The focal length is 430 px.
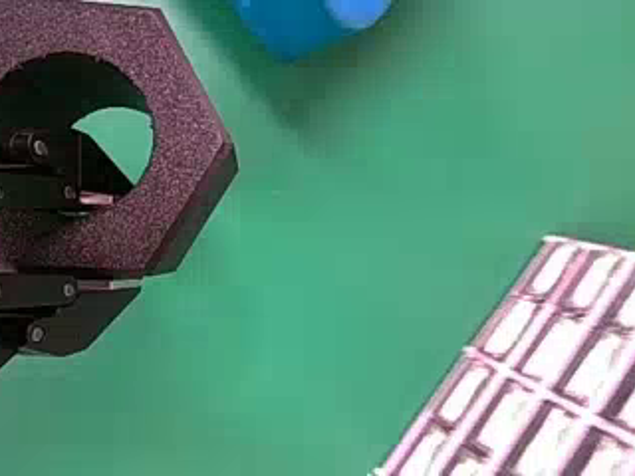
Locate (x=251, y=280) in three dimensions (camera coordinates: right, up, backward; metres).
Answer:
(-0.054, -0.034, -0.344)

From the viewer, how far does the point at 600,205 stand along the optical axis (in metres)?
0.524

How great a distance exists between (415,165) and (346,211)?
0.266ft

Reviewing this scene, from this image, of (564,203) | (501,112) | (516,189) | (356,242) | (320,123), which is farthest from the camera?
(564,203)

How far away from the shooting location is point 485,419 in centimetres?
40.1

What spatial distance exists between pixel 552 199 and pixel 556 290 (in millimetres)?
112

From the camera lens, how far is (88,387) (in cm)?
30.1

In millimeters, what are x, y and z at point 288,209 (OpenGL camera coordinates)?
(-23, 23, -346)

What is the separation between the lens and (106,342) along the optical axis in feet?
0.992

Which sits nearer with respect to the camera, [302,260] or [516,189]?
[302,260]

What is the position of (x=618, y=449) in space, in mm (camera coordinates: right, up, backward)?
(228, -161, -322)

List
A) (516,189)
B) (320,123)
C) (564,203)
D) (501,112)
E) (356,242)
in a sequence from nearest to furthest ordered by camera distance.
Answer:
(320,123)
(356,242)
(501,112)
(516,189)
(564,203)

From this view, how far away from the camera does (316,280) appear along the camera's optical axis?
370mm

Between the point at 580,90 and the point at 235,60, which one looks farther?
the point at 580,90

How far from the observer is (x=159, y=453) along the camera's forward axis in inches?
13.18

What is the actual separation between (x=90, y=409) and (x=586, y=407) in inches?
15.40

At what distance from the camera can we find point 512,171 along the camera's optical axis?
449 millimetres

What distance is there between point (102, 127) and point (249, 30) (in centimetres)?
12.3

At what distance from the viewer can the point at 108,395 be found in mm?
309

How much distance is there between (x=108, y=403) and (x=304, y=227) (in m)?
0.199

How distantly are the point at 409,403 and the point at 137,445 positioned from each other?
26.3 centimetres

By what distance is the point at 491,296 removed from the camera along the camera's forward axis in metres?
0.467

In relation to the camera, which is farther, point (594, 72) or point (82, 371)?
point (594, 72)
